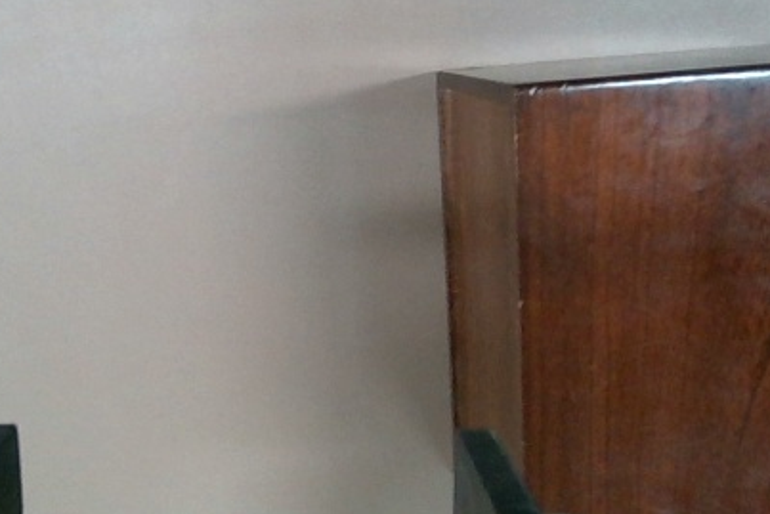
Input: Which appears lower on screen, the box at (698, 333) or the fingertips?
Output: In the photo, the fingertips appear lower than the box at (698, 333).
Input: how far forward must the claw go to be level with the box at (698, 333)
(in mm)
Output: In the gripper's forward direction, the gap from the tips to the box at (698, 333) measures 220 mm.
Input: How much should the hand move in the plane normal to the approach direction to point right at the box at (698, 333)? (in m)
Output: Aligning the claw with the box at (698, 333) in the end effector's frame takes 0.228 m right and 0.034 m down.
